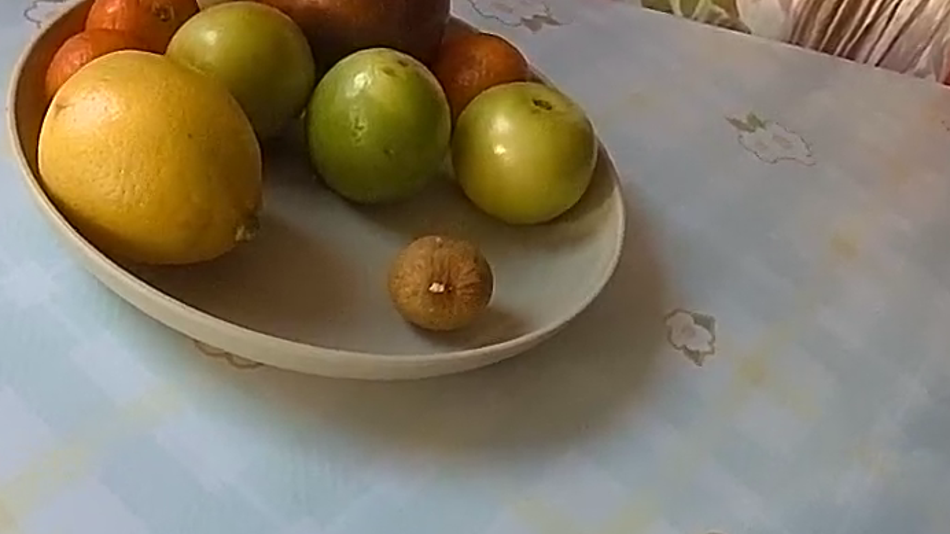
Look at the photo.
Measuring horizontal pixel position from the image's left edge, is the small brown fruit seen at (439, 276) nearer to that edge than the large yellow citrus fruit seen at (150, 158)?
no

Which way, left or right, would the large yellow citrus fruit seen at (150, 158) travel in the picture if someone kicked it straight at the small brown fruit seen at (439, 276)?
right

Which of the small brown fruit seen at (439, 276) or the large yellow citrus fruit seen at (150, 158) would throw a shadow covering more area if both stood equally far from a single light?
the large yellow citrus fruit

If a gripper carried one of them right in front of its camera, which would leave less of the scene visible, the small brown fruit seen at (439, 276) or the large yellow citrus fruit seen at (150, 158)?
the large yellow citrus fruit

